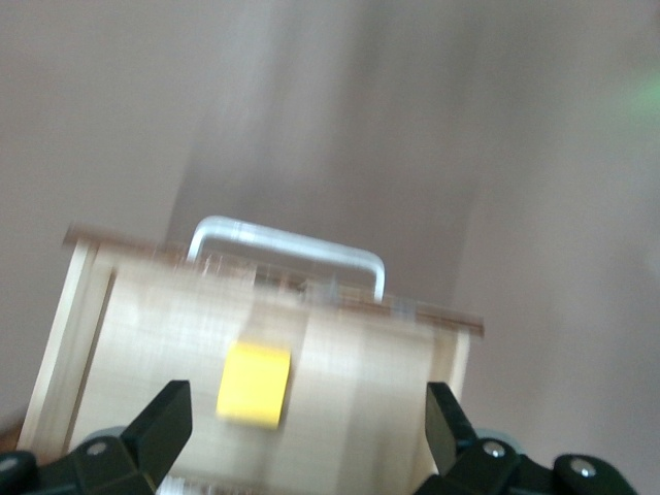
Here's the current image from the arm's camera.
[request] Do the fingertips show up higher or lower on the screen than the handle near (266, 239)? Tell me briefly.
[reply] In the picture, the fingertips appear lower than the handle near (266, 239).
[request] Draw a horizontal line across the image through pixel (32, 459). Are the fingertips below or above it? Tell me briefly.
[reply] The fingertips appear above pixel (32, 459) in the image.
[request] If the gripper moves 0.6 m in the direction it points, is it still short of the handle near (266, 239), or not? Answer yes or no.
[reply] no
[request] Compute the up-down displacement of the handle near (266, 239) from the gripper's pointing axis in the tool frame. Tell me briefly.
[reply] Approximately 0.049 m up.
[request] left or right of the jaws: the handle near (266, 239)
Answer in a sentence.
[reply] The answer is left.
